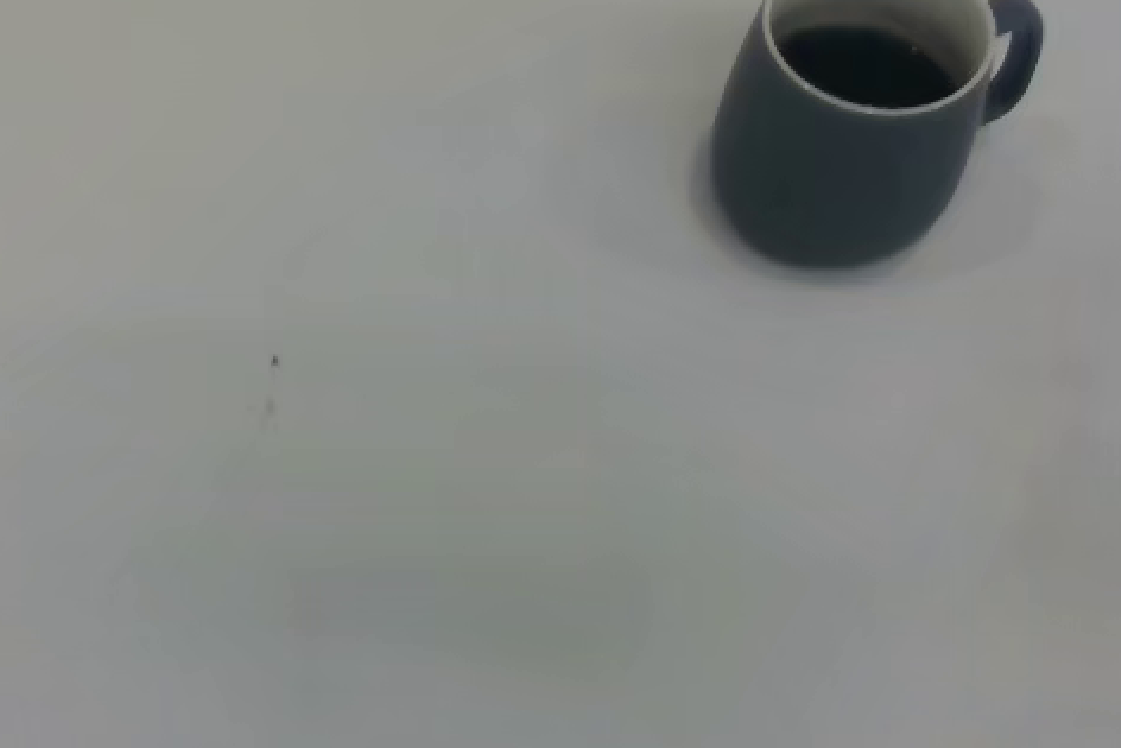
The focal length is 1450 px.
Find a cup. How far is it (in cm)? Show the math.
Position in the image: (849, 110)
Edges: (733, 72), (970, 151)
Apparent size = sqrt((970 - 733)**2 + (151 - 72)**2) = 250 px
Actual size ~ 8.9 cm
Depth = focal length * actual size / apparent size = 1450 * 8.9 / 250 = 51.6 cm
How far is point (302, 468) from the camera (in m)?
0.529
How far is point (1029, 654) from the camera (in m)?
0.494
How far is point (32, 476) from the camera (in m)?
0.530
